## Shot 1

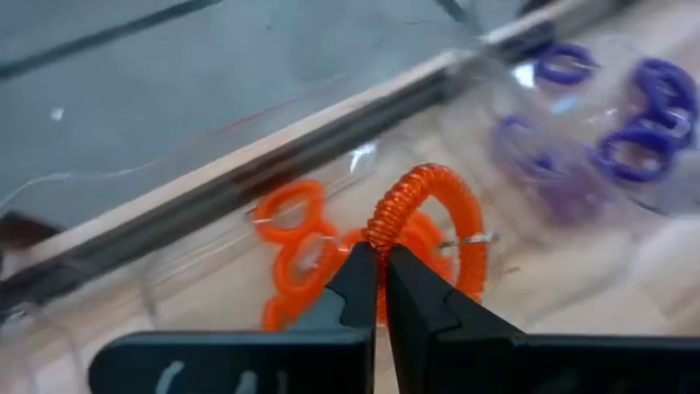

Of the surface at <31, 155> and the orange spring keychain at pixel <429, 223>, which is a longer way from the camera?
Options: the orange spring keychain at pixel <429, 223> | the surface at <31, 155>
the surface at <31, 155>
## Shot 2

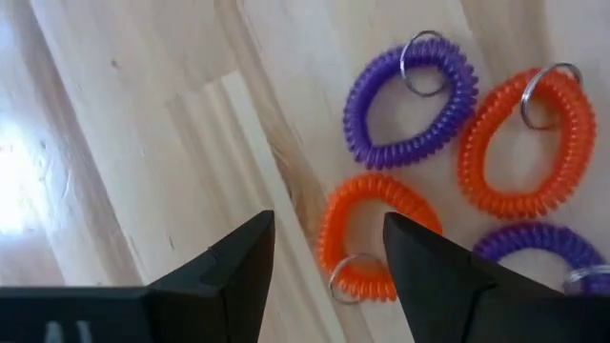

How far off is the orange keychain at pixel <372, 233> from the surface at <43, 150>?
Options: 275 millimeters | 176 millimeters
176 millimeters
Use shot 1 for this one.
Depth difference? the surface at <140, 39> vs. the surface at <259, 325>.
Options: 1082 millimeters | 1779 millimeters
1082 millimeters
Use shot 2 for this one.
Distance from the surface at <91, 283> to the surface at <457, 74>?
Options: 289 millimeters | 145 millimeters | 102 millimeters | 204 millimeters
204 millimeters
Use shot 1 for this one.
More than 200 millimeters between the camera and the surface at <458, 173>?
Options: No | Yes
Yes
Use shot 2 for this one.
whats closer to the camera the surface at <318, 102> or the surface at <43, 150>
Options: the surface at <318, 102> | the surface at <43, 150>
the surface at <318, 102>
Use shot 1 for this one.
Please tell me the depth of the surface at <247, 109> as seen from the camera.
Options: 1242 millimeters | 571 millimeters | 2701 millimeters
1242 millimeters
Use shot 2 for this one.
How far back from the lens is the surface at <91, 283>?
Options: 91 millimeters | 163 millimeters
163 millimeters
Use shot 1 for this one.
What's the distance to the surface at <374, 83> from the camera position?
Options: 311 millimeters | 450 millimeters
311 millimeters
